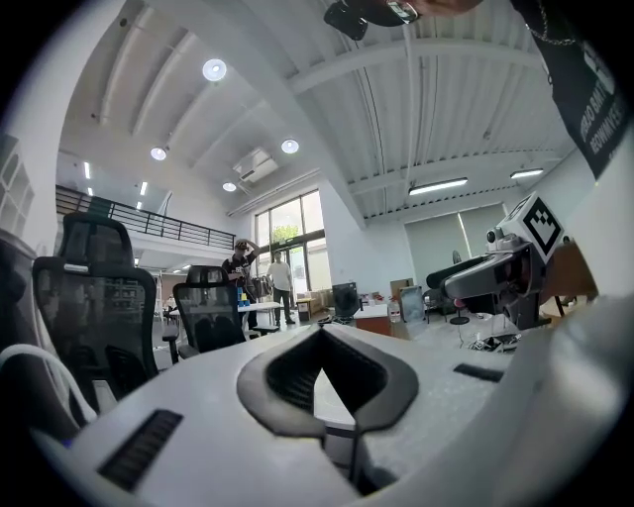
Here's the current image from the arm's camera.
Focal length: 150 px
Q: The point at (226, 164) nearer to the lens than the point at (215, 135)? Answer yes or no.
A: No.
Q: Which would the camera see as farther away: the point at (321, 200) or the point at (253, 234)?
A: The point at (253, 234).
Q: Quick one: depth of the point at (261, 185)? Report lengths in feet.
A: Roughly 19.6 ft.
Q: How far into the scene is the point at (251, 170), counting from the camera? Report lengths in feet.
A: Roughly 14.4 ft.
